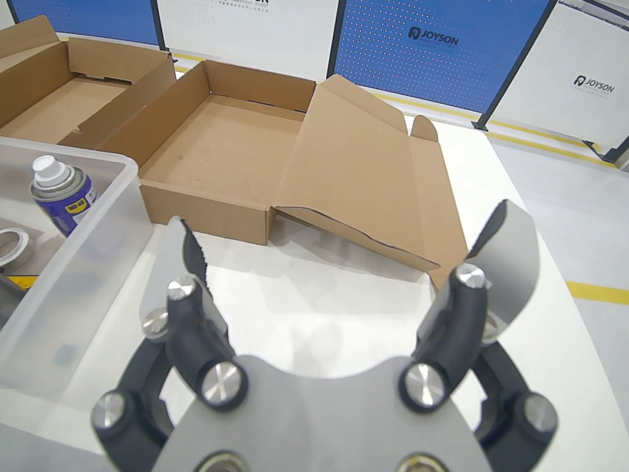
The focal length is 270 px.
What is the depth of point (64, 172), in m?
0.21
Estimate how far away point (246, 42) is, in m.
2.13
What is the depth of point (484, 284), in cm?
7.9
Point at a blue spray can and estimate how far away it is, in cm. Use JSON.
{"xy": [63, 195], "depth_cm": 20.9}
